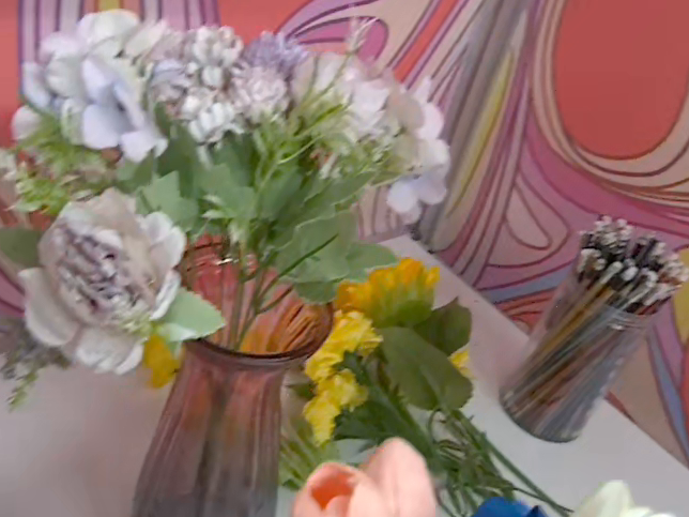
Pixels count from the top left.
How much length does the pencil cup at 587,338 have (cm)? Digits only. 13.8
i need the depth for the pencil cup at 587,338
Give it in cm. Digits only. 62.8
